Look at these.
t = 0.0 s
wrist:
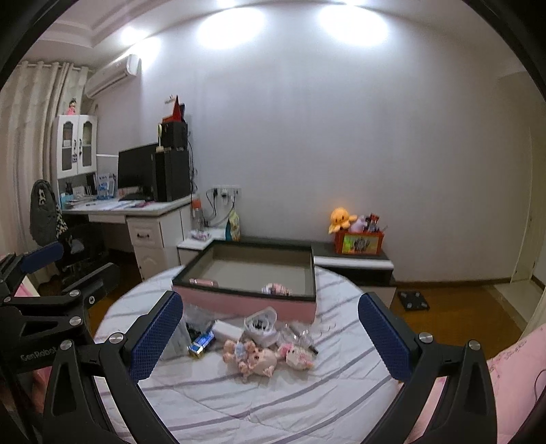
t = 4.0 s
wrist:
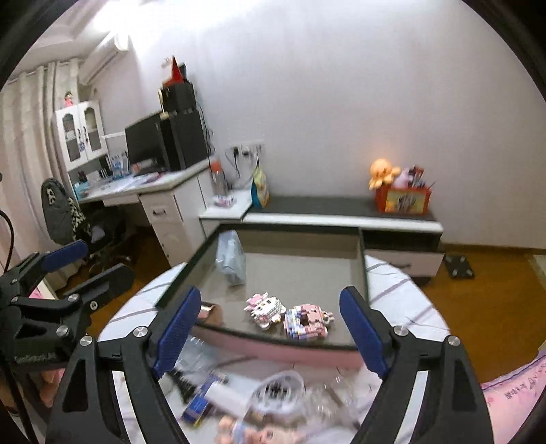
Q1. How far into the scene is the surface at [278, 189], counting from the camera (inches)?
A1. The surface at [278, 189] lies at roughly 55.3 in from the camera.

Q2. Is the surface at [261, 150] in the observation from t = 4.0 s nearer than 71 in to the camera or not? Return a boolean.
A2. True

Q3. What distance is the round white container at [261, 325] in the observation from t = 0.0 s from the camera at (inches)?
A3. The camera depth at the round white container at [261, 325] in the observation from t = 0.0 s is 12.4 in.

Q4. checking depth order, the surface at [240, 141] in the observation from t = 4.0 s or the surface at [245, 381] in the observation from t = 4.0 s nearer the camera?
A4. From the camera's viewpoint, the closer of the surface at [240, 141] in the observation from t = 4.0 s and the surface at [245, 381] in the observation from t = 4.0 s is the surface at [245, 381] in the observation from t = 4.0 s.

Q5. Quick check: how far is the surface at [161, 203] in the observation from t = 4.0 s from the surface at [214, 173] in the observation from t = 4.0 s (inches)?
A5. The vector from the surface at [161, 203] in the observation from t = 4.0 s to the surface at [214, 173] in the observation from t = 4.0 s has a length of 16.8 in.

